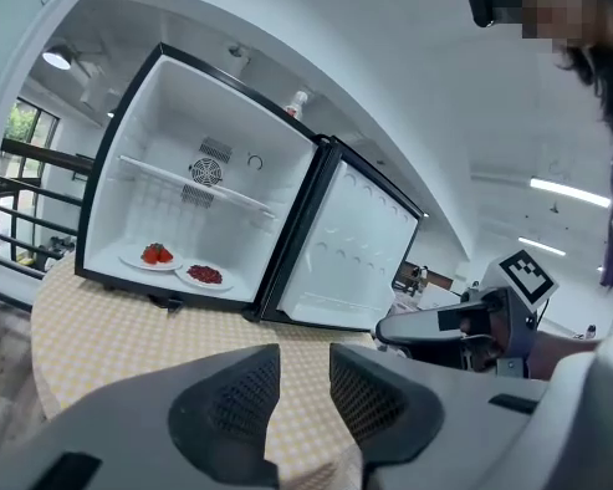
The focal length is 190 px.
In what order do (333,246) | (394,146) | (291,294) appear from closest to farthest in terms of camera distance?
1. (291,294)
2. (333,246)
3. (394,146)

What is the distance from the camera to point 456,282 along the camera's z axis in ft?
15.38

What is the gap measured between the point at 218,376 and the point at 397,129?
2.25 m

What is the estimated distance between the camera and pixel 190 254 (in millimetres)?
522

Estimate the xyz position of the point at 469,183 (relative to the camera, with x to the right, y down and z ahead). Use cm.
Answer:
(338.4, -130.3, 312.5)

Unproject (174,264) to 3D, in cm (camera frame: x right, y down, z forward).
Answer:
(-31.7, 4.5, 39.4)

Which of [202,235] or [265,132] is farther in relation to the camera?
[202,235]

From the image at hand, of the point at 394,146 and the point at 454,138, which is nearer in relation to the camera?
the point at 394,146

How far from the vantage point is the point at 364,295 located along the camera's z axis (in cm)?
54.7

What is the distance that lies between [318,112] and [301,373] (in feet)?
11.98

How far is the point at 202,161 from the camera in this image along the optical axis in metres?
0.47

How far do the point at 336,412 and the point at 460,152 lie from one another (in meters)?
4.08

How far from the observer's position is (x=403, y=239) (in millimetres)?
566

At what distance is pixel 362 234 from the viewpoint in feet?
1.63

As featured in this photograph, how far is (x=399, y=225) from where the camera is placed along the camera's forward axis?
55.0 centimetres

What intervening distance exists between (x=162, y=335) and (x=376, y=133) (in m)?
2.10

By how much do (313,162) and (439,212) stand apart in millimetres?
3229

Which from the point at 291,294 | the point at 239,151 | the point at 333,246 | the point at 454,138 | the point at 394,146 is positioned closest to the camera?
the point at 291,294

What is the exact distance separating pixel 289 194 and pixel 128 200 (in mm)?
432

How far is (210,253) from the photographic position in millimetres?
556

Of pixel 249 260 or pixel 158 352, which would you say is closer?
pixel 158 352

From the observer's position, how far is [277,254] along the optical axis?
0.43 metres

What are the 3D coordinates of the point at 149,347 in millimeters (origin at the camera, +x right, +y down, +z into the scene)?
(-260, 169, 230)
